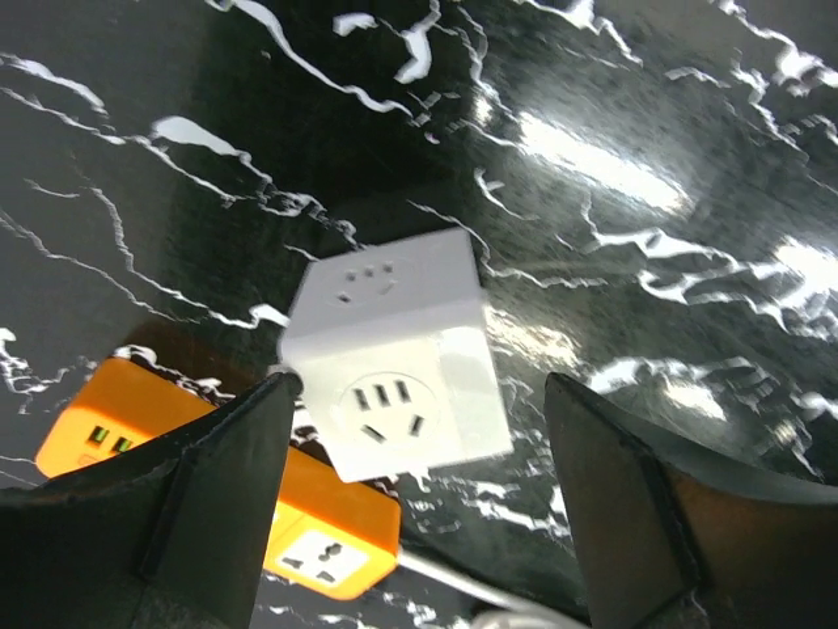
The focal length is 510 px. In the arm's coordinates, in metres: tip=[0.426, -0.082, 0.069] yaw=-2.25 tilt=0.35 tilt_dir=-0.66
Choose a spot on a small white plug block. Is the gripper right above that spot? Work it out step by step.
Small white plug block: at (385, 343)
Where the gripper would land: (418, 385)
Gap right in the picture ≈ -0.008 m
Gap up in the picture ≈ 0.014 m
Picture right, in the arm's axes = (cos(yaw), sin(yaw)) = (cos(-2.25), sin(-2.25)) = (-0.628, -0.778)
Picture up, in the arm's axes = (-sin(yaw), cos(yaw)) = (0.778, -0.628)
Move = gap right × picture right + gap up × picture up = -0.008 × (-0.628, -0.778) + 0.014 × (0.778, -0.628) = (0.016, -0.003) m
Goal = tip + move = (0.426, -0.082) + (0.016, -0.003) = (0.442, -0.085) m
Length of the move = √(0.016² + (-0.003)²) = 0.016 m
Lined up (within 0.02 m)? 0.016 < 0.02, so yes
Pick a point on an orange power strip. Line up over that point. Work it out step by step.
Orange power strip: at (333, 543)
Where the gripper would land: (418, 385)
Gap right in the picture ≈ -0.041 m
Gap up in the picture ≈ -0.114 m
Picture right, in the arm's axes = (cos(yaw), sin(yaw)) = (cos(-2.25), sin(-2.25)) = (-0.628, -0.778)
Picture up, in the arm's axes = (-sin(yaw), cos(yaw)) = (0.778, -0.628)
Move = gap right × picture right + gap up × picture up = -0.041 × (-0.628, -0.778) + (-0.114) × (0.778, -0.628) = (-0.063, 0.103) m
Goal = tip + move = (0.426, -0.082) + (-0.063, 0.103) = (0.363, 0.021) m
Length of the move = √((-0.063)² + 0.103²) = 0.121 m
Lined up to begin with (within 0.02 m)? 0.121 ≥ 0.02, so no
